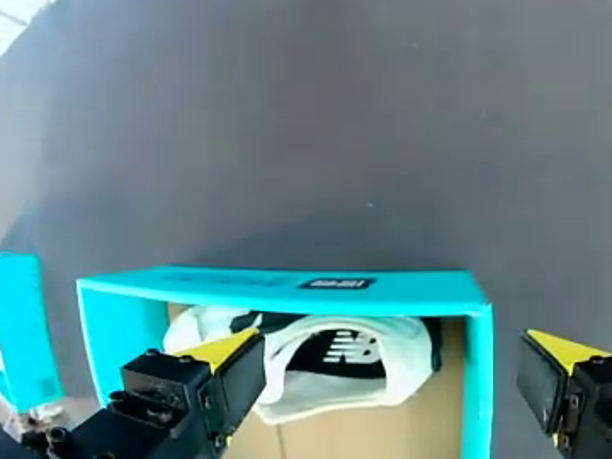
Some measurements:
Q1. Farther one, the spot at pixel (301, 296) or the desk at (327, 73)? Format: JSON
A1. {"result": "desk at (327, 73)"}

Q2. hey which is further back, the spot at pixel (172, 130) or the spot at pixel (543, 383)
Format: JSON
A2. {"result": "spot at pixel (172, 130)"}

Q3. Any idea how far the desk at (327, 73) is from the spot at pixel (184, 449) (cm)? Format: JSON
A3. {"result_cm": 36.7}

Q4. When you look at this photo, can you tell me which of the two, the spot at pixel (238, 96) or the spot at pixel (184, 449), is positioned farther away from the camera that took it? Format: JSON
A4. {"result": "spot at pixel (238, 96)"}

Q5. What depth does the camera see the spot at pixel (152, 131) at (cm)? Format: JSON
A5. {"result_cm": 45.6}

